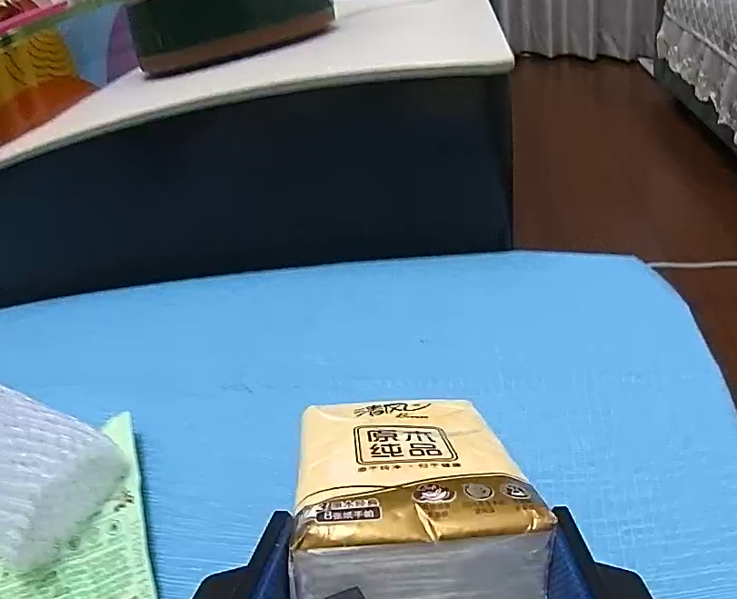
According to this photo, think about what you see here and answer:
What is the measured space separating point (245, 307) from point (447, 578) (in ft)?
0.644

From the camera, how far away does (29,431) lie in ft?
0.581

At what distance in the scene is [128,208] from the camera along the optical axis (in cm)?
29.1

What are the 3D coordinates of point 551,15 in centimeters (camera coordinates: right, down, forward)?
(62.8, -106.3, 177.9)

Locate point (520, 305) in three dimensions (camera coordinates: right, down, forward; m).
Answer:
(0.067, 0.002, 0.241)

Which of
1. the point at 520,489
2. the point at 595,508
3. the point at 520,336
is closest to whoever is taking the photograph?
the point at 520,489

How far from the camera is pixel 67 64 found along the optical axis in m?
0.339

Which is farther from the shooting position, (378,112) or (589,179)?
(589,179)

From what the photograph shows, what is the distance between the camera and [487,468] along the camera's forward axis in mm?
114

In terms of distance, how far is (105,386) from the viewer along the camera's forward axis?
24.6 centimetres

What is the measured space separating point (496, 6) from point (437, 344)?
1936mm

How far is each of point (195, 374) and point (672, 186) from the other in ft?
3.412

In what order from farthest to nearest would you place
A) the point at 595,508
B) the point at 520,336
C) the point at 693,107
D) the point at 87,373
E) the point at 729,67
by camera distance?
the point at 693,107
the point at 729,67
the point at 87,373
the point at 520,336
the point at 595,508

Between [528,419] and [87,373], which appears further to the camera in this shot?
[87,373]

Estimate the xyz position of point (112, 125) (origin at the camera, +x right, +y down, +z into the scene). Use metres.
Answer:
(-0.135, -0.096, 0.264)

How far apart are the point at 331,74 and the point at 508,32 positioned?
1.887 m

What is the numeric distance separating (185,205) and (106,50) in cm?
21.2

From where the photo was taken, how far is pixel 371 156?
259 mm

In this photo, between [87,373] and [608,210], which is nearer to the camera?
[87,373]

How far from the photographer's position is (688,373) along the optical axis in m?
0.195

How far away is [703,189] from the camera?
3.167 ft

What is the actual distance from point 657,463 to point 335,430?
113mm

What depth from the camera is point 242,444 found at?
20.3 cm
